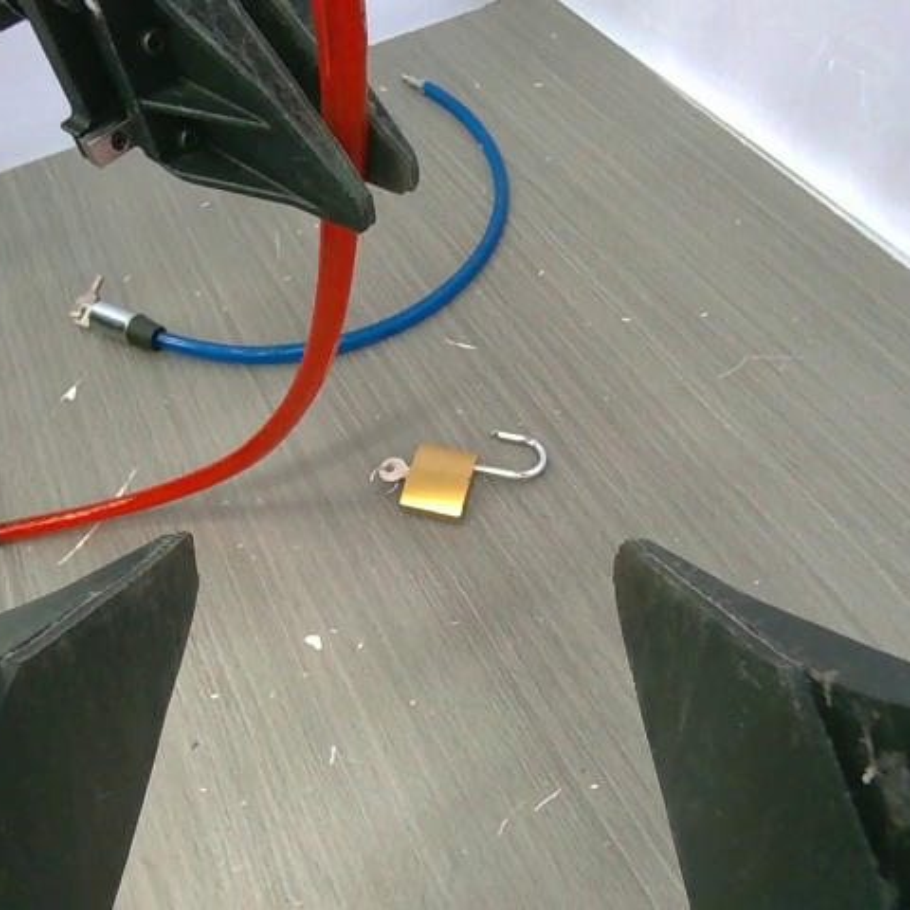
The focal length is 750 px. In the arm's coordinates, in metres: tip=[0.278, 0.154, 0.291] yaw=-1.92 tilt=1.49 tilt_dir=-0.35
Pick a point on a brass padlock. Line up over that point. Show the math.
Brass padlock: pixel (438, 478)
Where the gripper would land: (435, 815)
Gap right in the picture ≈ 0.006 m
Gap up in the picture ≈ 0.192 m
Picture right, in the arm's axes = (cos(yaw), sin(yaw)) = (cos(-1.92), sin(-1.92)) = (-0.342, -0.940)
Picture up, in the arm's axes = (-sin(yaw), cos(yaw)) = (0.940, -0.342)
Move = gap right × picture right + gap up × picture up = 0.006 × (-0.342, -0.940) + 0.192 × (0.940, -0.342) = (0.178, -0.071) m
Goal = tip + move = (0.278, 0.154) + (0.178, -0.071) = (0.456, 0.083) m
Length of the move = √(0.178² + (-0.071)²) = 0.192 m
Lined up before the move (within 0.02 m)? 0.192 ≥ 0.02, so no
